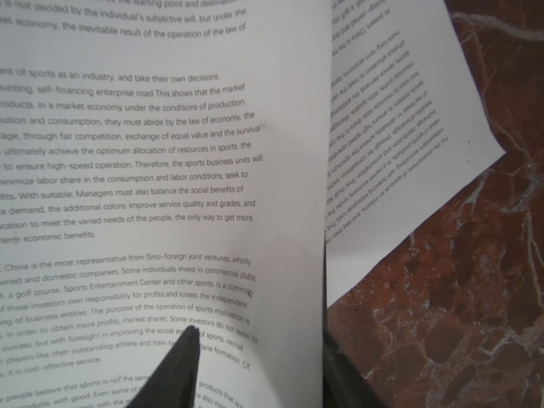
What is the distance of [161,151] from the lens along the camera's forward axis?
114mm

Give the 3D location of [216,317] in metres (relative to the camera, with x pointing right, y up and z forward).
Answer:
(-0.031, -0.059, 0.125)

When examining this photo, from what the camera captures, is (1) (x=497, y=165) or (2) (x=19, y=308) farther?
(1) (x=497, y=165)

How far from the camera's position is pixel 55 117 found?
9.9cm

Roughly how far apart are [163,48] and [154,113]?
0.029 metres

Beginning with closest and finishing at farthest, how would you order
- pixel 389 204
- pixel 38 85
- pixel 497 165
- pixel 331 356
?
pixel 331 356 < pixel 38 85 < pixel 389 204 < pixel 497 165

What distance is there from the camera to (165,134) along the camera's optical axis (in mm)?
113

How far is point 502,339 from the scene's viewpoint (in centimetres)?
20.6

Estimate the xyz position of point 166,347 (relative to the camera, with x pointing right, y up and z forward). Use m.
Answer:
(-0.060, -0.077, 0.125)

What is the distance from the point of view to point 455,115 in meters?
0.165

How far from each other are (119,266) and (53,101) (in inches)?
3.12

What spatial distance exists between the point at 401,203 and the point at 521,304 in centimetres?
15.1

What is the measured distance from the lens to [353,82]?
141mm

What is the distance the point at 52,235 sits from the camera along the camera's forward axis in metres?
0.103

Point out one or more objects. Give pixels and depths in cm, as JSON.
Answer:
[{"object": "printed white sheet", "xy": [112, 177], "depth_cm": 10.8}]

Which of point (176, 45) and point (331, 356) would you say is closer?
point (331, 356)

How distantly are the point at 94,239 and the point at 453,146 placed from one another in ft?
0.746

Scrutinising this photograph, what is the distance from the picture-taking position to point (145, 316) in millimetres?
120
